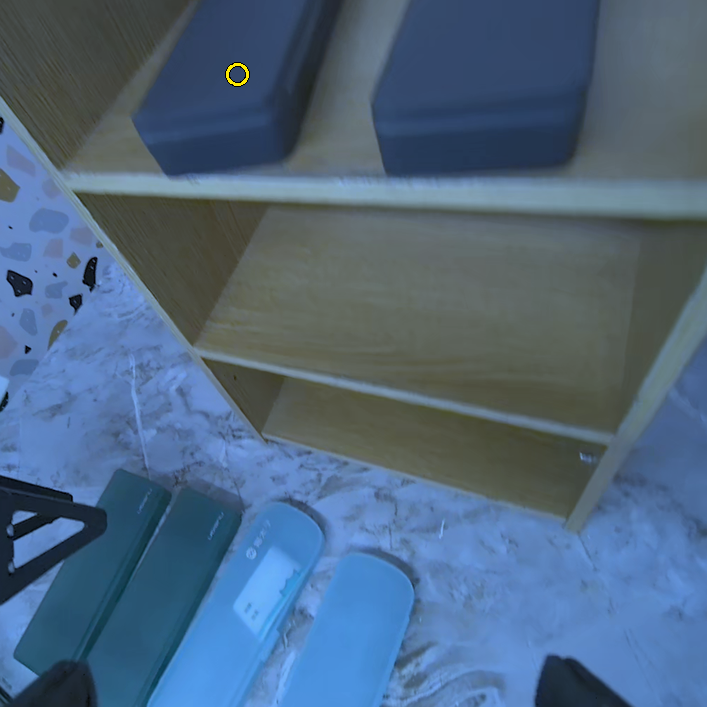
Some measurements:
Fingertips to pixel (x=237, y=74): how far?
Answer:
8.4 inches
